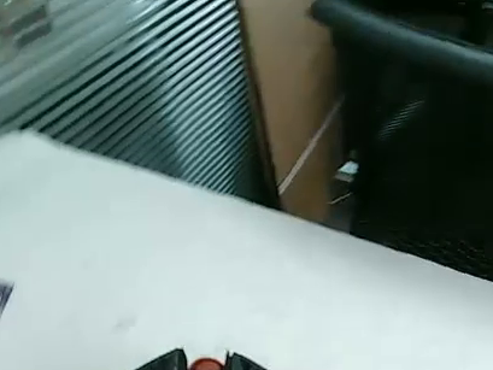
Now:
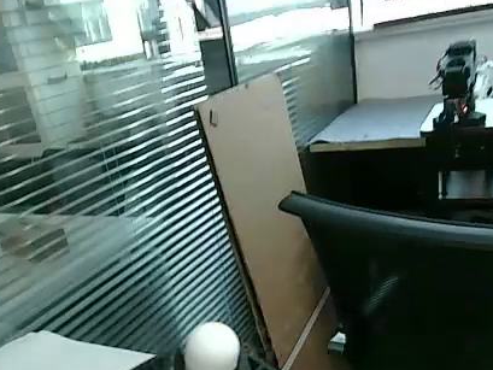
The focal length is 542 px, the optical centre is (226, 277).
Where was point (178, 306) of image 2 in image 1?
[177, 110]
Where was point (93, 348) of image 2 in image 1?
[84, 158]
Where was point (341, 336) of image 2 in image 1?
[352, 166]
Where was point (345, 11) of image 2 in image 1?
out of view
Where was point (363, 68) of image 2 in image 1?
out of view
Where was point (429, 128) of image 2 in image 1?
out of view
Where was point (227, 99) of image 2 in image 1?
out of view
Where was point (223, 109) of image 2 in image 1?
out of view
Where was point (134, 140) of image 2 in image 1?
out of view
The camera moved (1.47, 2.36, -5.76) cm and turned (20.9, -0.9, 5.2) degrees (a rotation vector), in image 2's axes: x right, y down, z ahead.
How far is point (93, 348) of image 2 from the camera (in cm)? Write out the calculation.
In image 1: (84, 158)
Lens distortion: small
Without the rotation = (84, 158) rotated by (-20.9, 0.9, -5.2) degrees = (93, 371)
Disparity in y = 371 − 348 = 23 px
Pixels from centre = 371 − 277 = 94 px
Depth = (focal length × move down − pixels from centre × move ahead) ÷ disparity = (542 × 2.36 − 94 × (-5.76)) ÷ 23 = (1279.12 − (-541.44)) ÷ 23 = 1820.56 ÷ 23 = 79.2 cm
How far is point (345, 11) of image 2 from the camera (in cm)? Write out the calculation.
In image 1: out of view, so can't triangulate
Depth ≈ 182.4 cm
